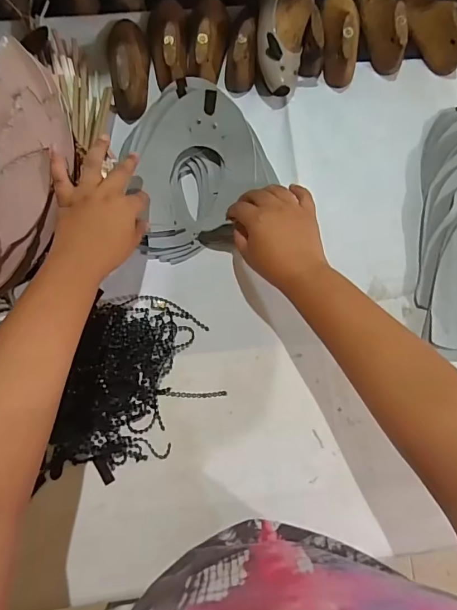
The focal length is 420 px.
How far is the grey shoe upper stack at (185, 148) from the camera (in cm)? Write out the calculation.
Endpoints: (242, 111), (139, 249)
Real size: about 19.6 cm
Size in the image = sqrt((242 - 139)^2 + (249 - 111)^2) = 172 px
Distance from the camera = focal length * real size / size in the image = 420 * 19.6 / 172 = 47.9 cm
